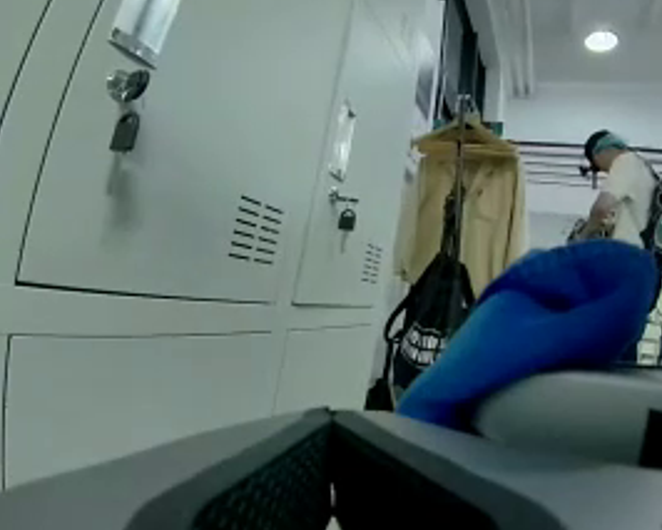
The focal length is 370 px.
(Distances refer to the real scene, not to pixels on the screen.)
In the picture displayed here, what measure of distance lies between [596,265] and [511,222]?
1582mm

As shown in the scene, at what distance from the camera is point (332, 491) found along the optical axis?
107 mm

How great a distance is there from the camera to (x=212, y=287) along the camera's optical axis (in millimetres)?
333

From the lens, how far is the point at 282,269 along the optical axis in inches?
16.43

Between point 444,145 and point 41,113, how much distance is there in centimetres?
158.0

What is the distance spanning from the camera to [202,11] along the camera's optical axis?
26.1 cm

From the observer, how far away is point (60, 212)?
20.6 cm

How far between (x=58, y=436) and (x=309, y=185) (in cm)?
35.0

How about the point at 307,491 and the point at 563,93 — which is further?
the point at 563,93

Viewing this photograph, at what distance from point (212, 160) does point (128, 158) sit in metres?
0.08

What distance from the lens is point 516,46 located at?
15.520 feet

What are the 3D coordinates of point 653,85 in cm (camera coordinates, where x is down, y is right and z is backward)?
(-253.6, 483.7, -418.4)

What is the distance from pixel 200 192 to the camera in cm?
30.3

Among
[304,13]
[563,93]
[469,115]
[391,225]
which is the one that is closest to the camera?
[304,13]

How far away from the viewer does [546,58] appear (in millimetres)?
4740

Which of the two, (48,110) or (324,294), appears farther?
(324,294)

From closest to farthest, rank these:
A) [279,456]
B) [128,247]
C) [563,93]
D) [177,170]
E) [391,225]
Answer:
[279,456] → [128,247] → [177,170] → [391,225] → [563,93]

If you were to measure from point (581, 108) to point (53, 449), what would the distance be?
665.8cm

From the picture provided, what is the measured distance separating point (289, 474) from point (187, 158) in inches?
10.33

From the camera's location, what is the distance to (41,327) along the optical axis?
20.5cm

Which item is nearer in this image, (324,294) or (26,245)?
(26,245)

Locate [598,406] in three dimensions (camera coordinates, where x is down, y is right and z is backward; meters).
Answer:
(0.036, 0.064, -0.078)

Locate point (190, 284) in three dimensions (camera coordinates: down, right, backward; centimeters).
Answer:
(1.8, -11.9, -30.9)
